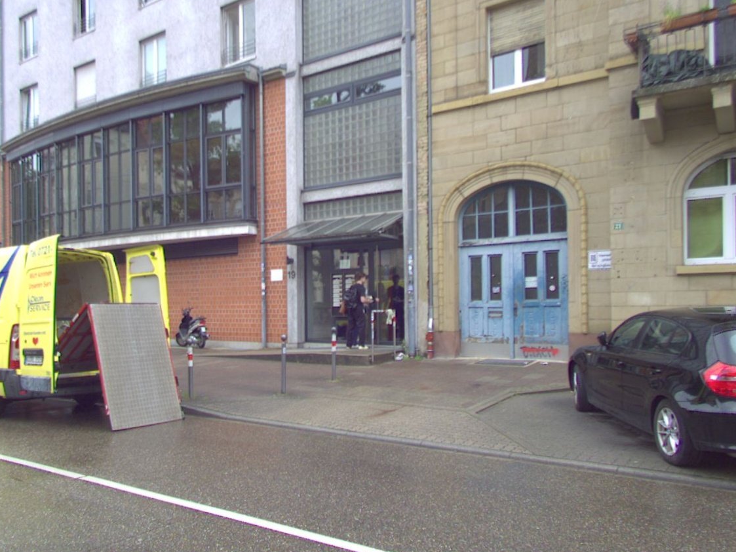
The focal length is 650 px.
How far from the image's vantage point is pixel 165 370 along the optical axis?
882 cm

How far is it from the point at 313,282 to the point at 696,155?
358 inches

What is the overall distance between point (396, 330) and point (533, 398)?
15.2ft

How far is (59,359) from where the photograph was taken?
8.26 m

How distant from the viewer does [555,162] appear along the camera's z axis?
1379 cm

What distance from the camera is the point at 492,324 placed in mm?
14609

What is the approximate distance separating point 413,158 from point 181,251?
7.91 meters

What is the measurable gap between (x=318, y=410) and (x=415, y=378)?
3132 mm

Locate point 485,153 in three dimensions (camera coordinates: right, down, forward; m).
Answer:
(2.41, -2.50, 14.52)

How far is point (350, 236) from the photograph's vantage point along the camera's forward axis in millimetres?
14444

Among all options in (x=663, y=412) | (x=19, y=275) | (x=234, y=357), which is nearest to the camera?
(x=663, y=412)

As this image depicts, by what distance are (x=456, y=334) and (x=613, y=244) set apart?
3618 mm

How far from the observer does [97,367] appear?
9.45m

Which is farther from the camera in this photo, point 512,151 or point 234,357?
point 234,357

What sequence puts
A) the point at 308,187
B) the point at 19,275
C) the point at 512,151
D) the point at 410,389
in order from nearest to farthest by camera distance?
the point at 19,275
the point at 410,389
the point at 512,151
the point at 308,187

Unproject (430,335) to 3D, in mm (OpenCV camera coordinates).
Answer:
(1346, 1300, 14854)

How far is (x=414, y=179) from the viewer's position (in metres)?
15.3

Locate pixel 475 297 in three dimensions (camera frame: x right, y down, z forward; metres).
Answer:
(2.27, 0.48, 14.82)

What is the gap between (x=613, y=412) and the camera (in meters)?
9.20

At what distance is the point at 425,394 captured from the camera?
10472 mm

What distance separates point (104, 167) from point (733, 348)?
1804cm

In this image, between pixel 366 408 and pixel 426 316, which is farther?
pixel 426 316
